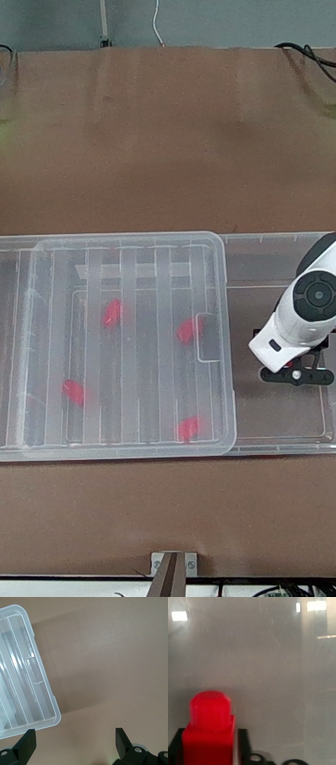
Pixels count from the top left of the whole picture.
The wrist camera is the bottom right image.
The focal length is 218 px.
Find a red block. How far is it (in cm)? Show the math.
Position in the image: (208, 746)
Opposite edges: (182, 738), (234, 741)
Size in the image = sqrt((234 - 182)^2 + (741 - 738)^2) = 52 px
Real size: about 3.3 cm
Depth = focal length * real size / size in the image = 218 * 3.3 / 52 = 13.8 cm
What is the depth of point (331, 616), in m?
0.146
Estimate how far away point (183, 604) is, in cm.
15.1
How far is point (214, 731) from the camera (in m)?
0.137
